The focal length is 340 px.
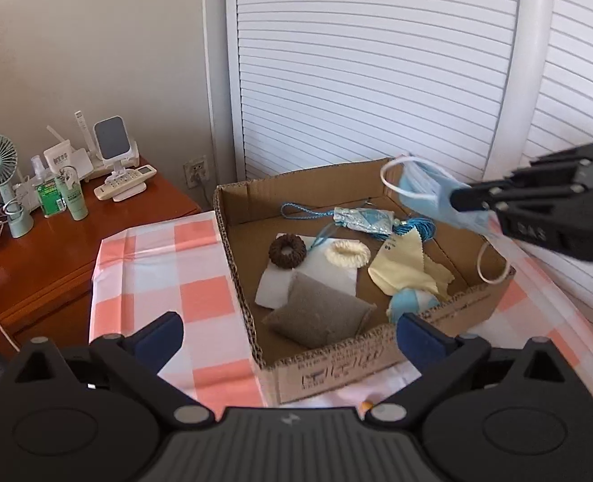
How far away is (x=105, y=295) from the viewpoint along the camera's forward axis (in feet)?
1.15

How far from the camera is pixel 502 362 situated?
7.9 centimetres

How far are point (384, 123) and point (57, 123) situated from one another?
76.5 centimetres

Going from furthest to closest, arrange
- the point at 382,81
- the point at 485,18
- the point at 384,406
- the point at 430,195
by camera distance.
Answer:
the point at 382,81 > the point at 485,18 > the point at 430,195 > the point at 384,406

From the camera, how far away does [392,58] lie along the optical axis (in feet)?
1.74

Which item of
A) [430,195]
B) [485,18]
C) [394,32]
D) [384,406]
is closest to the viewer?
[384,406]

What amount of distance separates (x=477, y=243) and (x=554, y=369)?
0.28m

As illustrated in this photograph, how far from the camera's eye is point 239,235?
0.41 m

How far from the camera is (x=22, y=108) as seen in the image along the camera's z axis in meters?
0.54

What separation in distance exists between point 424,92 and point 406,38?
0.10 metres

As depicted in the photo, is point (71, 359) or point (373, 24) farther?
point (373, 24)

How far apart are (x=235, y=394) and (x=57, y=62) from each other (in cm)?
80.5

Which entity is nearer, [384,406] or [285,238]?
[384,406]

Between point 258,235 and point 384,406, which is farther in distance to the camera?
point 258,235

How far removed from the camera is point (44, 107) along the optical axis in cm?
58.8

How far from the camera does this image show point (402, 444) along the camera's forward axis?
2.00 inches

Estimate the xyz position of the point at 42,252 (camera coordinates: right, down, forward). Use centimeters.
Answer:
(-45.6, 2.2, 47.8)

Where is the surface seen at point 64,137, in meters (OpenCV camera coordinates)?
(-0.581, -0.259, 0.666)

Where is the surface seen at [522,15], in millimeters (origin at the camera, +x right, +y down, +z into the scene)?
(312, -306, 299)

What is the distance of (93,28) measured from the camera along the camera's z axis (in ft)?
1.89

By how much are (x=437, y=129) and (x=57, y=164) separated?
2.236 feet

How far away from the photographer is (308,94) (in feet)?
2.38

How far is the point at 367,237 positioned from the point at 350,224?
1.08 inches
